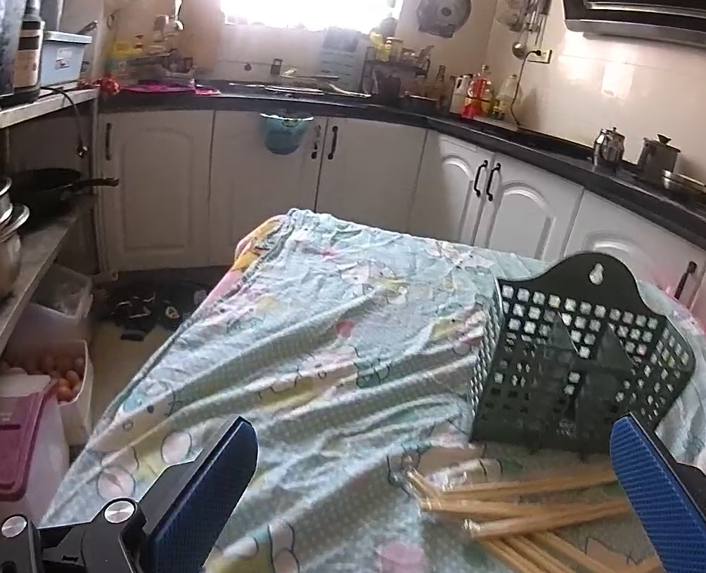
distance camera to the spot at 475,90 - 1794 mm
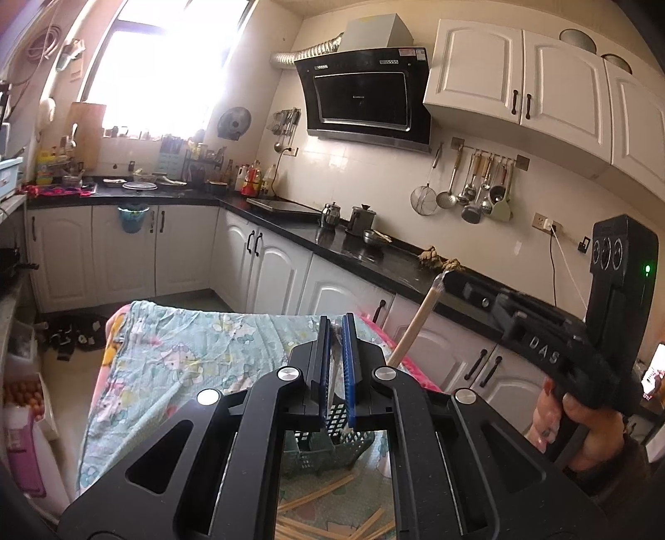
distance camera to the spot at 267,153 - 1971 mm
